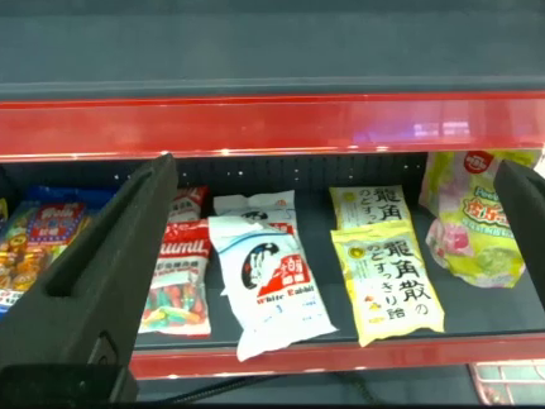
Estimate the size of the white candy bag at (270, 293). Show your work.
Physical size ≈ 18.4 cm
Edges: (247, 219), (287, 344)
Apparent size = √((287 − 247)² + (344 − 219)²) = 131 px
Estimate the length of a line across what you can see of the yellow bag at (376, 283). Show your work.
Physical size ≈ 12.0 cm
Edges: (348, 291), (426, 271)
Apparent size = √((426 − 348)² + (291 − 271)²) = 81 px
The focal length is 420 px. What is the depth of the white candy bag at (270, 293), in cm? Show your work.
Distance from the camera = focal length × physical size / apparent size = 420 × 18.4 / 131 = 59.0 cm
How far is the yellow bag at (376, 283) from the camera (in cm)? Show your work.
Distance from the camera = focal length × physical size / apparent size = 420 × 12.0 / 81 = 62.2 cm
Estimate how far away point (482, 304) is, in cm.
61.3
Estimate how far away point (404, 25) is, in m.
0.34
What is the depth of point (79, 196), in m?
0.69
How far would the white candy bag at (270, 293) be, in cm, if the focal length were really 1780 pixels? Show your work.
Distance from the camera = focal length × physical size / apparent size = 1780 × 18.4 / 131 = 250.0 cm
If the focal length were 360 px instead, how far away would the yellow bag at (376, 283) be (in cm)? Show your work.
Distance from the camera = focal length × physical size / apparent size = 360 × 12.0 / 81 = 53.3 cm
